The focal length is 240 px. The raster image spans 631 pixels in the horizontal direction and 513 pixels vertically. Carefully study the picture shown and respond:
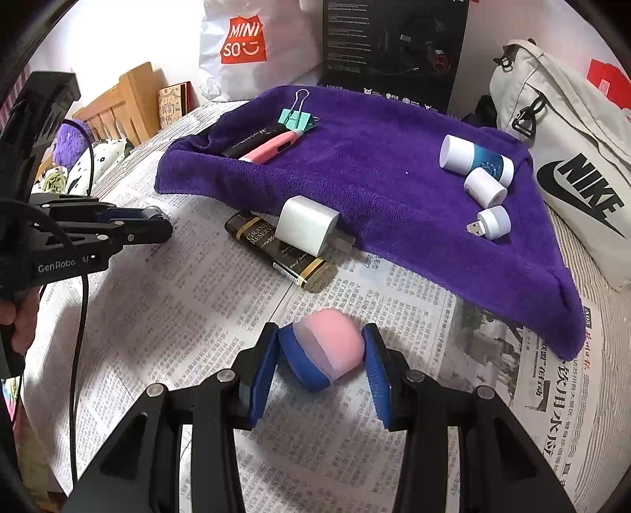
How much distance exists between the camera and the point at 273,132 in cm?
22.5

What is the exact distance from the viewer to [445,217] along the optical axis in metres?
0.17

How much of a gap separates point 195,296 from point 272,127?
0.647ft

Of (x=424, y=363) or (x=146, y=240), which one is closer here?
(x=424, y=363)

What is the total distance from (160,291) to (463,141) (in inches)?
11.16

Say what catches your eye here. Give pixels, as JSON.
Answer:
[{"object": "purple toy", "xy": [71, 142]}]

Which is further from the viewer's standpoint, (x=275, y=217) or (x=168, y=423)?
(x=275, y=217)

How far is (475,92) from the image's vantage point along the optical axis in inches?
10.84

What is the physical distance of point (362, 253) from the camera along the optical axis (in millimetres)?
155

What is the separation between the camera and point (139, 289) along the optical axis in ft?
0.46

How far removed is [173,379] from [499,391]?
18.8 centimetres

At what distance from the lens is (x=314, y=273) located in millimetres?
137

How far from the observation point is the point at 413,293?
140 mm

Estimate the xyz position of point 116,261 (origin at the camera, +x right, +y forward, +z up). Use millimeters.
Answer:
(-174, 153, 6)

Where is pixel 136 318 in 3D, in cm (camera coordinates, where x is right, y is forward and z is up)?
(-12.4, 12.6, -3.3)

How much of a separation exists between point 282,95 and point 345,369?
332 mm

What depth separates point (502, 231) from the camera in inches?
5.49

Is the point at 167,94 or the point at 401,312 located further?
the point at 167,94
